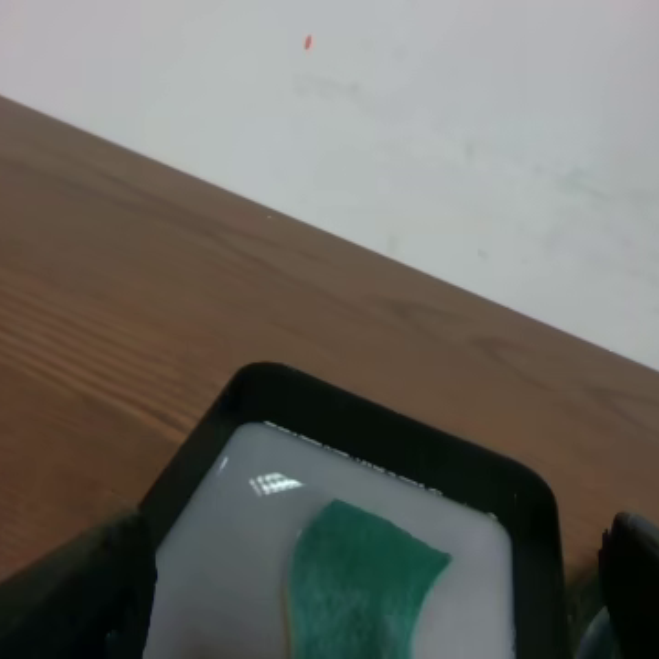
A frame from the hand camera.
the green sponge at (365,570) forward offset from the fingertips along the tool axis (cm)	11
